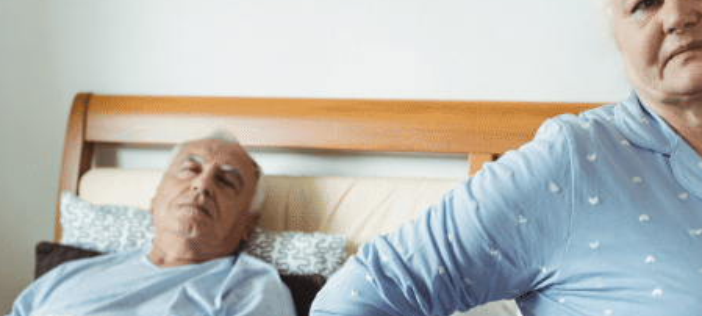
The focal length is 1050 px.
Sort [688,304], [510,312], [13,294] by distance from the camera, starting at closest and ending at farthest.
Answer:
1. [688,304]
2. [510,312]
3. [13,294]

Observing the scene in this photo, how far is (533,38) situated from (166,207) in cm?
93

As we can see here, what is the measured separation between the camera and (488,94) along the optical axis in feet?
8.20

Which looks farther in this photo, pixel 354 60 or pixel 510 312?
pixel 354 60

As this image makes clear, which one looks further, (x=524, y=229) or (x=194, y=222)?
(x=194, y=222)

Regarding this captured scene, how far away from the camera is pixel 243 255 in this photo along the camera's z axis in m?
2.31

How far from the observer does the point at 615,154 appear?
1.05m

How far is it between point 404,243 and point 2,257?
2307 millimetres

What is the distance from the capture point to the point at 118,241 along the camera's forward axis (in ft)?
8.21

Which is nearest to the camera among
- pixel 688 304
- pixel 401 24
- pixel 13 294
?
pixel 688 304

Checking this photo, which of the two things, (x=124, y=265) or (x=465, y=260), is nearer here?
(x=465, y=260)

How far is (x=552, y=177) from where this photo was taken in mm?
1013

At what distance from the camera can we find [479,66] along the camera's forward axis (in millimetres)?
2505

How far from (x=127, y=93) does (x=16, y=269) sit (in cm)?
64

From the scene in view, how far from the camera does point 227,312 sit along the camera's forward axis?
2.16 m

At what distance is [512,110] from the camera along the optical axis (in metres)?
2.40

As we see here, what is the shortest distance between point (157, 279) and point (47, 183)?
900 millimetres

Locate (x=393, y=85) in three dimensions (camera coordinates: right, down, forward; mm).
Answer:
(105, -179, 2591)

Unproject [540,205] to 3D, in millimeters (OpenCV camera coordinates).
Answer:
(183, 46, 1007)

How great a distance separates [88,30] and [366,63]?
83cm

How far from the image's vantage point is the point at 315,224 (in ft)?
8.26

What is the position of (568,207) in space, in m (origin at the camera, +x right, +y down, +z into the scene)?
(0.21, 0.05, 1.01)

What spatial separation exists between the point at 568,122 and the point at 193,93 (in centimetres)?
187
